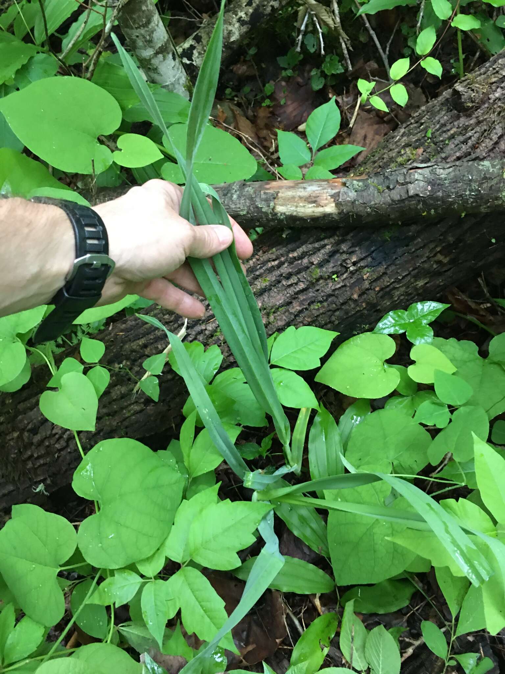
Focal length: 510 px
depth of the long narrow green leaf at column 207, row 408	0.31 m
depth of the plant stem at column 73, row 617	0.32 m
depth of pixel column 288, row 356	0.35 m
